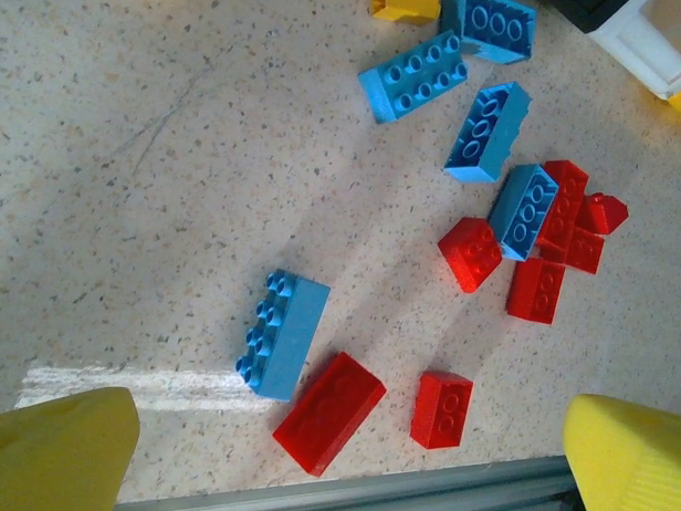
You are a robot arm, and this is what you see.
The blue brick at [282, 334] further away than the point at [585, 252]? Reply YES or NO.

NO.

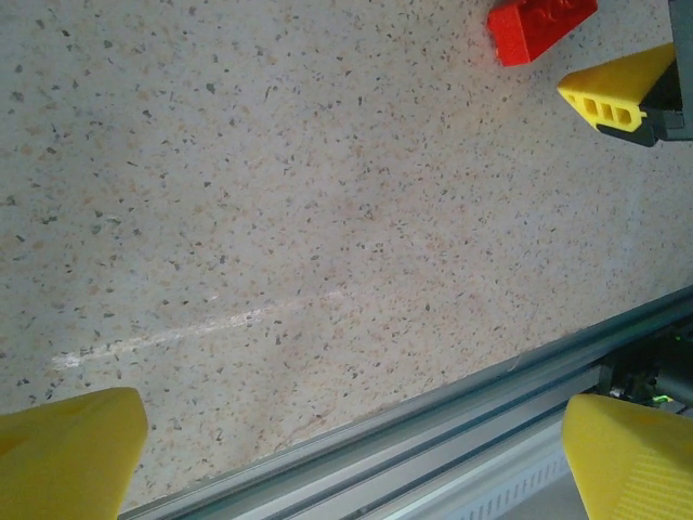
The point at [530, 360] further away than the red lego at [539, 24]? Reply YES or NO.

YES.

